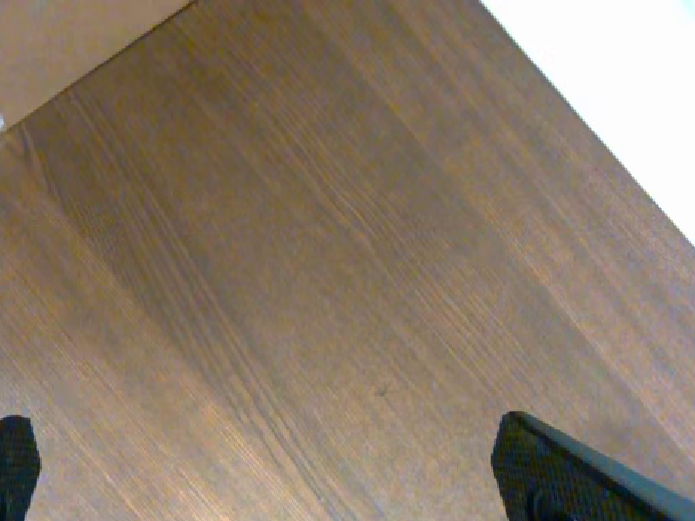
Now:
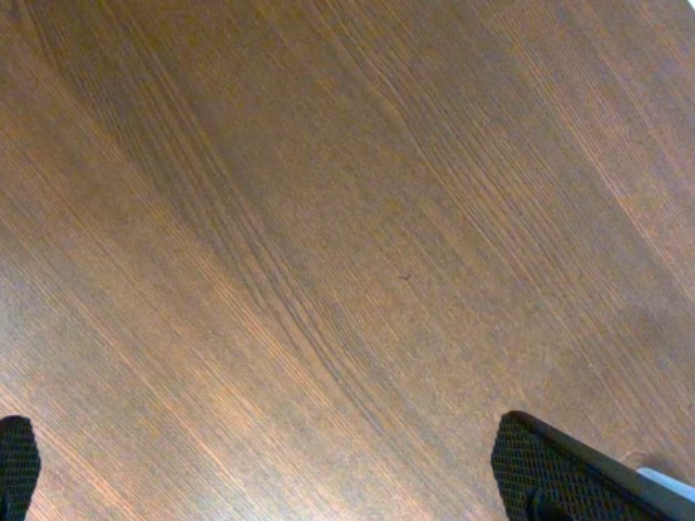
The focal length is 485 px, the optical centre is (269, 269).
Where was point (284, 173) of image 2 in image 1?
[266, 297]
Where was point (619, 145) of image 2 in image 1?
[566, 267]
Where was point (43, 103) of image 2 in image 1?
[46, 235]
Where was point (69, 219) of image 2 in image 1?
[62, 341]
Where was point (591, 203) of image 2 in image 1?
[547, 320]
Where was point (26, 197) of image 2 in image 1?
[23, 320]
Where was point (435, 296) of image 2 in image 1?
[410, 411]
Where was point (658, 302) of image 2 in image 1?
[619, 413]
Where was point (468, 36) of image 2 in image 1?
[426, 176]
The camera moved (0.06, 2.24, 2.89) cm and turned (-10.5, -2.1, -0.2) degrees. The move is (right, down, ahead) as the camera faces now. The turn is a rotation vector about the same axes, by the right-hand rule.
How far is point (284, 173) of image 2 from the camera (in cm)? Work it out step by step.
In image 1: (266, 297)
Lens distortion: small
With the camera's turn undone = (266, 297) rotated by (10.5, 2.1, 0.2) degrees = (284, 208)
Shift in y = 208 - 173 = 35 px
Pixels from centre = 208 - 269 = -61 px
Depth = (focal length * move down - pixels from centre * move ahead) / shift = (485 * 2.24 - (-61) * 2.89) / 35 = (1086.4 - (-176.29)) / 35 = 1262.69 / 35 = 36.1 cm
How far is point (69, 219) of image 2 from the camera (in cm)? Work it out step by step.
In image 1: (62, 341)
Lens distortion: small
With the camera's turn undone = (62, 341) rotated by (10.5, 2.1, 0.2) degrees = (85, 251)
Shift in y = 251 - 219 = 32 px
Pixels from centre = 251 - 269 = -18 px
Depth = (focal length * move down - pixels from centre * move ahead) / shift = (485 * 2.24 - (-18) * 2.89) / 32 = (1086.4 - (-52.02)) / 32 = 1138.42 / 32 = 35.6 cm
